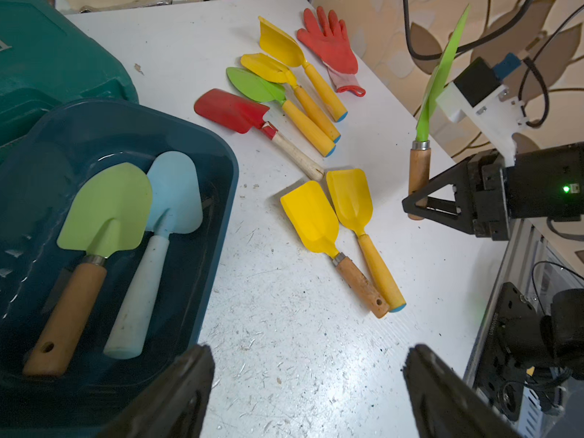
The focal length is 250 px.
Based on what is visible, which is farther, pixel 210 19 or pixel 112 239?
pixel 210 19

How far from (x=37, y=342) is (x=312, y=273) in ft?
0.803

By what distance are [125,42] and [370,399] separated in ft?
1.798

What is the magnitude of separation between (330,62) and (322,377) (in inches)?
20.48

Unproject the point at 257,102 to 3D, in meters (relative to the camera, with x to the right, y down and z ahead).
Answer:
(-0.054, -0.178, 0.404)

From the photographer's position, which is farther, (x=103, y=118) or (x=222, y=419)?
(x=103, y=118)

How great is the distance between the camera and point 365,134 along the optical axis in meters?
0.461

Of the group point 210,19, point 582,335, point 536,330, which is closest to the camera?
point 582,335

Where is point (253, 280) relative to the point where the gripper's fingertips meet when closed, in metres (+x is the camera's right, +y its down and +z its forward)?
(-0.051, 0.017, 0.194)

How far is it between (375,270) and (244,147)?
247 millimetres

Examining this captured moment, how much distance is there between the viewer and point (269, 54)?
1.503 ft

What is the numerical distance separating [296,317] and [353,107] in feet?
1.282

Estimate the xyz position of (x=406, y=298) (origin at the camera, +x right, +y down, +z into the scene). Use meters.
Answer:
(0.168, 0.109, 0.345)

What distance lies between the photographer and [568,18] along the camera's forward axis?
0.362 m

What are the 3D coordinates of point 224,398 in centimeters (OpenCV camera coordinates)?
(-6.3, 16.0, 23.8)

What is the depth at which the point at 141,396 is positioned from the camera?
7.0cm

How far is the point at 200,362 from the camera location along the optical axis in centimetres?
8.8

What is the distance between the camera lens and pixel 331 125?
403mm

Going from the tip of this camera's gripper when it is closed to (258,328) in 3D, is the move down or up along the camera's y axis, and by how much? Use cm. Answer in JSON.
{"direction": "down", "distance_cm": 6.2}

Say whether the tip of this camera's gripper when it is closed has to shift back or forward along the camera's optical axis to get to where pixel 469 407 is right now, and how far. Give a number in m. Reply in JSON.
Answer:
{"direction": "back", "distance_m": 0.035}

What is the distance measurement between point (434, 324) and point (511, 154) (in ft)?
0.804

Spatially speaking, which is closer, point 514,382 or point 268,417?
point 268,417

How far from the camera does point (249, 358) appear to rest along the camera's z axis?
257mm

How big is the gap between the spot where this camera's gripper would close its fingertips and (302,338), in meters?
0.201

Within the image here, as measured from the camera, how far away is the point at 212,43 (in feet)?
1.393

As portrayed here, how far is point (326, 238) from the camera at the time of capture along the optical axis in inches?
13.14

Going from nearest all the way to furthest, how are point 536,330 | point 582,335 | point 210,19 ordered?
point 582,335, point 536,330, point 210,19
